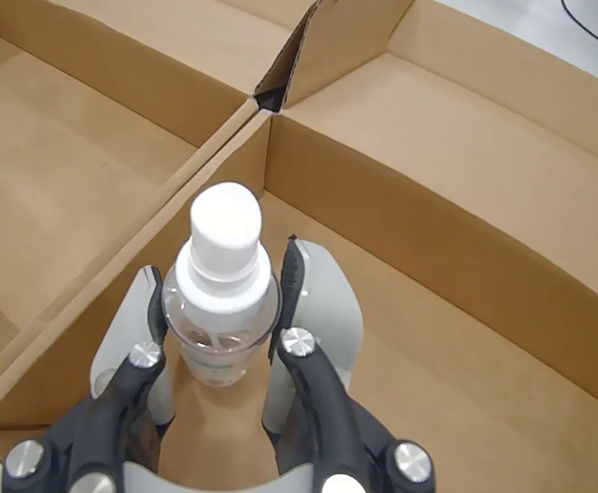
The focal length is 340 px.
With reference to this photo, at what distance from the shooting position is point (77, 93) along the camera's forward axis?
10.58 inches

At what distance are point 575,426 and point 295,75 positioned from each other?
25.8 centimetres

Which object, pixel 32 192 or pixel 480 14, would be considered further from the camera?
pixel 480 14

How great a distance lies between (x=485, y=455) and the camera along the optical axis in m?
0.19

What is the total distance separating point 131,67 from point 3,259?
16.4 centimetres

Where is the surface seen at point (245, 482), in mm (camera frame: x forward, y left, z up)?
(163, 27, -123)

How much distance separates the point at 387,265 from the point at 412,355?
0.06 meters

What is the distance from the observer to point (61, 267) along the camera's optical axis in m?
0.20

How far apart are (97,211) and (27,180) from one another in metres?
0.07

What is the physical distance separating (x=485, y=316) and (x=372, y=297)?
0.224 feet

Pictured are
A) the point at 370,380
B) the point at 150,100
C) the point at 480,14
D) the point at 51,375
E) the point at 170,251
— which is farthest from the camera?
the point at 480,14

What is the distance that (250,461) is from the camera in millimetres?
168

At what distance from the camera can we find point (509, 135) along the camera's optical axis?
27.8cm

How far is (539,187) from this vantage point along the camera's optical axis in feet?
0.76

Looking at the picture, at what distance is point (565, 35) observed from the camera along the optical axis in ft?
5.75

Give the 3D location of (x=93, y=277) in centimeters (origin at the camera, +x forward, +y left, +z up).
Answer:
(13.6, 9.2, -1.4)

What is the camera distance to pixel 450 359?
21.5 centimetres

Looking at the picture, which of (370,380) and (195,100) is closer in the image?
(370,380)

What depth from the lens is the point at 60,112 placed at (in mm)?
256

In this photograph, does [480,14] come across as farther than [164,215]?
Yes

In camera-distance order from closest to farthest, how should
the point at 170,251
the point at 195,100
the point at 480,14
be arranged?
the point at 170,251 < the point at 195,100 < the point at 480,14

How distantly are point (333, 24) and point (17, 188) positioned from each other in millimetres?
245

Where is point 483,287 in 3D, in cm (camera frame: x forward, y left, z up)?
(20.9, -10.3, -2.4)
